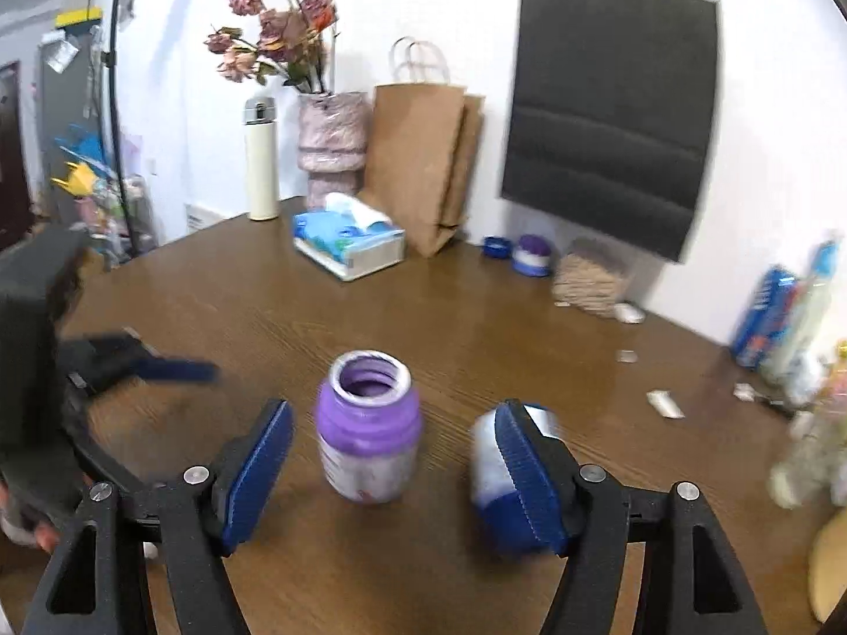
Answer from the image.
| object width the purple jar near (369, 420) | 5.9cm |
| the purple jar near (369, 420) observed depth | 18.0cm |
